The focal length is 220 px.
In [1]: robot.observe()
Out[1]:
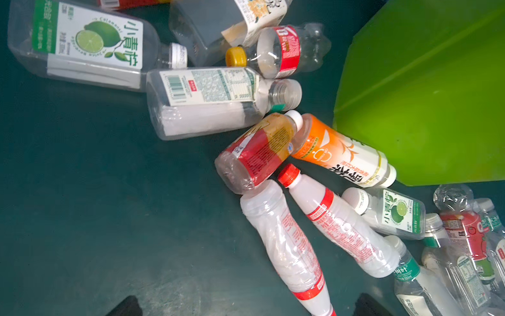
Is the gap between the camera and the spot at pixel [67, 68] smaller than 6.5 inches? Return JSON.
{"answer": false}
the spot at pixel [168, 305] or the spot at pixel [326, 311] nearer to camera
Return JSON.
{"answer": "spot at pixel [168, 305]"}
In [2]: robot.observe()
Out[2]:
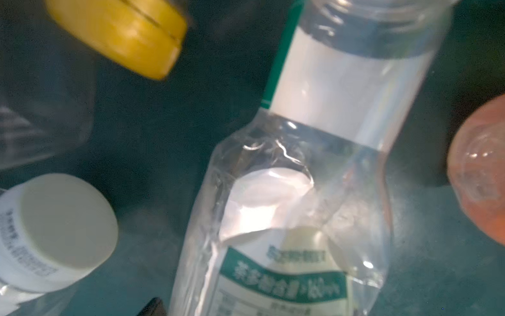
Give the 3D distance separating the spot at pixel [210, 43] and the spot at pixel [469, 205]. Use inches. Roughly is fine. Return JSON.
{"answer_in": 5}
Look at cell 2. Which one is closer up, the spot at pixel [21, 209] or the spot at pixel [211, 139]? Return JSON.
{"answer": "spot at pixel [21, 209]"}
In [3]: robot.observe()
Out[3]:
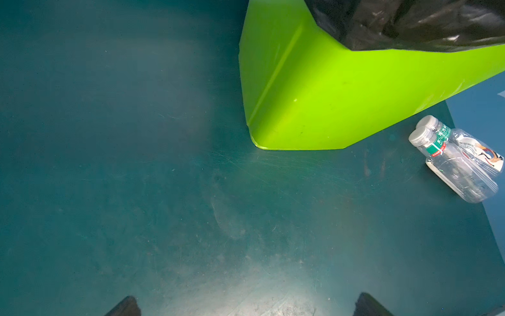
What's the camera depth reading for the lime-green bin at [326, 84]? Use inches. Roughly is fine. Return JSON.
{"answer_in": 9}
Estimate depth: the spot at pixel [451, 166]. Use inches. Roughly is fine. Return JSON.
{"answer_in": 19}
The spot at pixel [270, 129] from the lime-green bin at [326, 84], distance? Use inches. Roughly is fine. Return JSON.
{"answer_in": 5}
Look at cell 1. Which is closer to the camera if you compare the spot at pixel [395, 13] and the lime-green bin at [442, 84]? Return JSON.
{"answer": "lime-green bin at [442, 84]"}
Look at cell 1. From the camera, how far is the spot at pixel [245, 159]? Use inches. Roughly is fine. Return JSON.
{"answer_in": 9}
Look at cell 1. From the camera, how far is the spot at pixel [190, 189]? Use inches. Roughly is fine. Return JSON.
{"answer_in": 10}
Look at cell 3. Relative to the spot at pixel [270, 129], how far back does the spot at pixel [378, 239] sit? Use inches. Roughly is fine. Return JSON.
{"answer_in": 4}
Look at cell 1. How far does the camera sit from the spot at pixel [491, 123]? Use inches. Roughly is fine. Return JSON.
{"answer_in": 10}
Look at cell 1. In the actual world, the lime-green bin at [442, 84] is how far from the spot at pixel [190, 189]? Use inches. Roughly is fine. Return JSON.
{"answer_in": 12}
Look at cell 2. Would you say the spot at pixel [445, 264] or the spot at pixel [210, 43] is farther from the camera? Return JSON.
{"answer": "spot at pixel [445, 264]"}
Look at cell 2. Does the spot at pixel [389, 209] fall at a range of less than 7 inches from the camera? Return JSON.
{"answer": true}
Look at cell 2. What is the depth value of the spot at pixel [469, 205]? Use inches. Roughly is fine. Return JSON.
{"answer_in": 4}
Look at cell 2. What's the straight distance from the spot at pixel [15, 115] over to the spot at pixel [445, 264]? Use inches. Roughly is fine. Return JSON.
{"answer_in": 9}
